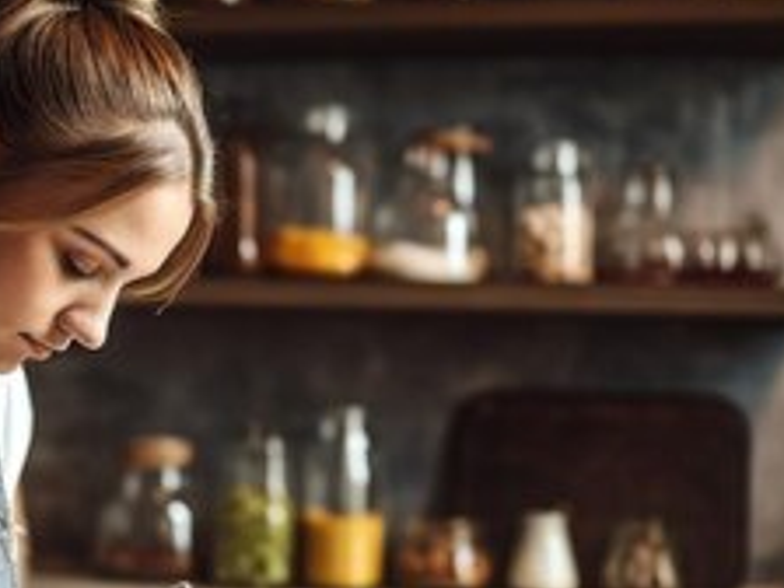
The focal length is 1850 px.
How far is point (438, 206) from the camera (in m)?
3.365
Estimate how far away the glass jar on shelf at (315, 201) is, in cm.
343.0
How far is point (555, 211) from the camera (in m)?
3.322
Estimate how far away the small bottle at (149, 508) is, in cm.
344.9
